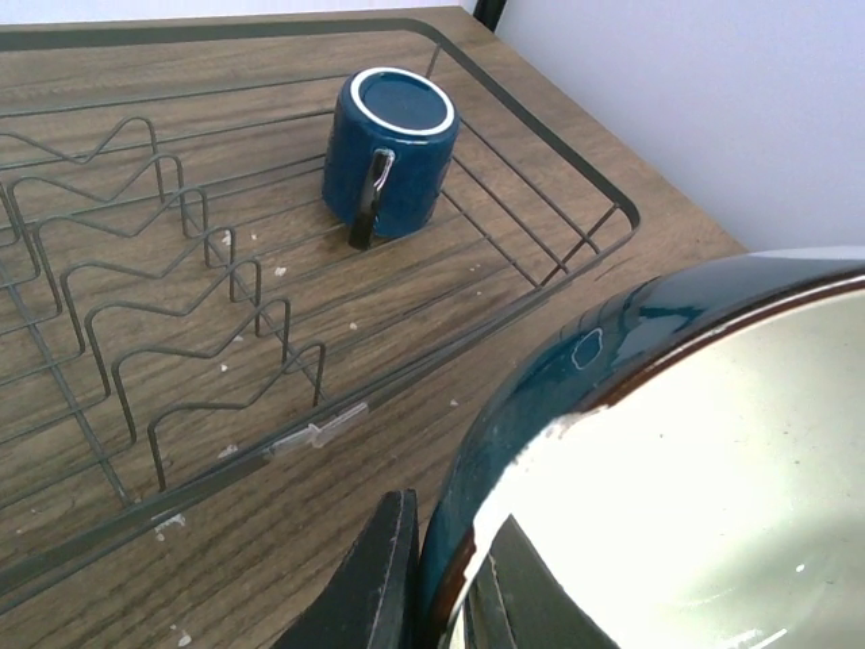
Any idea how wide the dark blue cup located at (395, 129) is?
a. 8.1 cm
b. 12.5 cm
a.
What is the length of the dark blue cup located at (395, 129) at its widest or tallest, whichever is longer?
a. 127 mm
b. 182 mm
a.
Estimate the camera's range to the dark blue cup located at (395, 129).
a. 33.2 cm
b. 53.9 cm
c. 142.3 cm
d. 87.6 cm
a.
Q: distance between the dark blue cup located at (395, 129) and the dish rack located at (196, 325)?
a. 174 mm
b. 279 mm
a.
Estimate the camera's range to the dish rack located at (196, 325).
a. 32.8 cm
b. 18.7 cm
a.
